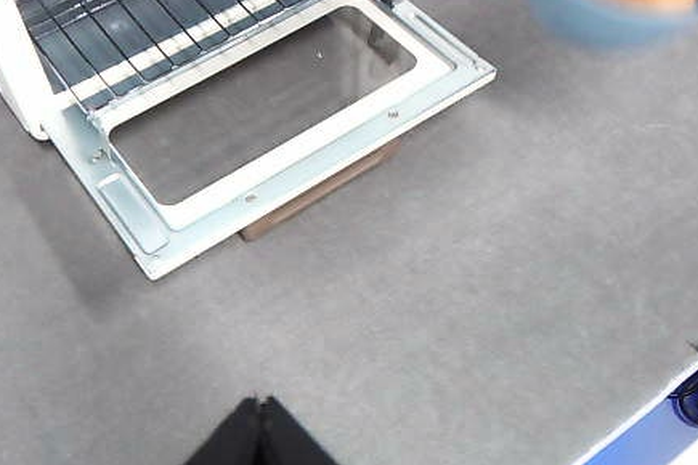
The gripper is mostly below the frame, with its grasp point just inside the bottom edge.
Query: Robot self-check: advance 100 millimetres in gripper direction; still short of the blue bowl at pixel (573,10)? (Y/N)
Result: Y.
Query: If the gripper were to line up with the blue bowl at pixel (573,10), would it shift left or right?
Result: Right.
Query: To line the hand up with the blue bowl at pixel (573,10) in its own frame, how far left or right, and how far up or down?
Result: Right: 175 millimetres, then up: 67 millimetres.
